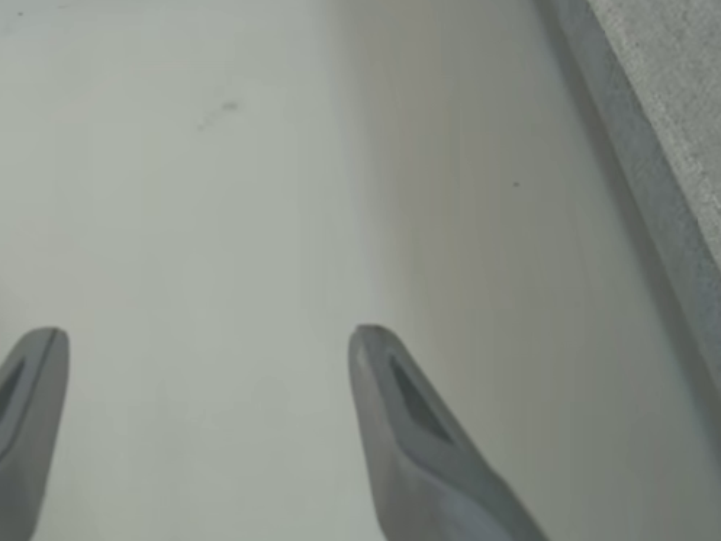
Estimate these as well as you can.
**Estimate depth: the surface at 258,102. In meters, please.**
0.40 m

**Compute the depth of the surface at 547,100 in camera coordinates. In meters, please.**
0.39 m

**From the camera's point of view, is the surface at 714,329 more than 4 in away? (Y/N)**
Y

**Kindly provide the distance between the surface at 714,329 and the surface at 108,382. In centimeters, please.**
25 cm

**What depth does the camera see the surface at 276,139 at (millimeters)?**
388 mm

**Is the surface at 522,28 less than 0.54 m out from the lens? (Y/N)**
Y

